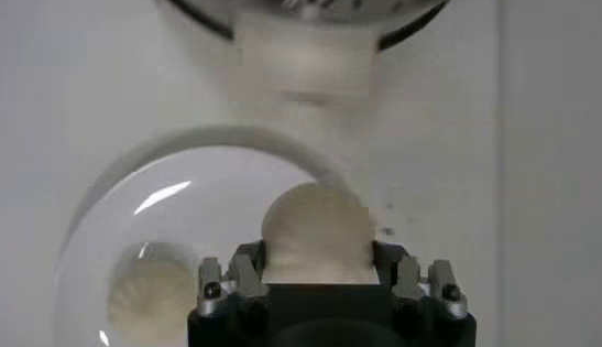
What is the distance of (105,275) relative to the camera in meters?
0.40

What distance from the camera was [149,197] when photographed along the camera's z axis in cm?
40.6

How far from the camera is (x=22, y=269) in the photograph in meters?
0.39

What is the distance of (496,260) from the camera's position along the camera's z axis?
0.45m

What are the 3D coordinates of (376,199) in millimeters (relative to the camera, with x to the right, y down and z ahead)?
(100, 34, 475)

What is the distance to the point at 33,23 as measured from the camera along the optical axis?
39.0cm

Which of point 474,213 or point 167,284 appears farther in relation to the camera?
point 474,213

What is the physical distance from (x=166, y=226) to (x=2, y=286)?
0.18 metres

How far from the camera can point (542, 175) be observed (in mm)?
389

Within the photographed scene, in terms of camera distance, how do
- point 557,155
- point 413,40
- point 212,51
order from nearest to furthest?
point 557,155, point 212,51, point 413,40

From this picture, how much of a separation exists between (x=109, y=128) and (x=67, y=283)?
0.570 ft

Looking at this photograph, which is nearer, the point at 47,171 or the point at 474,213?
the point at 47,171

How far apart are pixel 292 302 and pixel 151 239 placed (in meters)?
0.31

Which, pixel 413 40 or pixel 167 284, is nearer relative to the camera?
pixel 167 284

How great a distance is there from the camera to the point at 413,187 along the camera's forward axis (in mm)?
487

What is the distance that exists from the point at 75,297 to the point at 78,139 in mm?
173

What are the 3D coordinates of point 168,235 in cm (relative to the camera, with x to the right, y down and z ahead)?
(-15.2, 7.0, 41.5)

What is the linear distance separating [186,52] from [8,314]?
343 mm

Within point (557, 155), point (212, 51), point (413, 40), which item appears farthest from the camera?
point (413, 40)

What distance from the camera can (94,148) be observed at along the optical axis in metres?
0.40

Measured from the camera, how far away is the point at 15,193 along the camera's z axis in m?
0.39

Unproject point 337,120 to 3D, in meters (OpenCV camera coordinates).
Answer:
(0.047, -0.068, 0.464)

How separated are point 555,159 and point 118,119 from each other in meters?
0.48
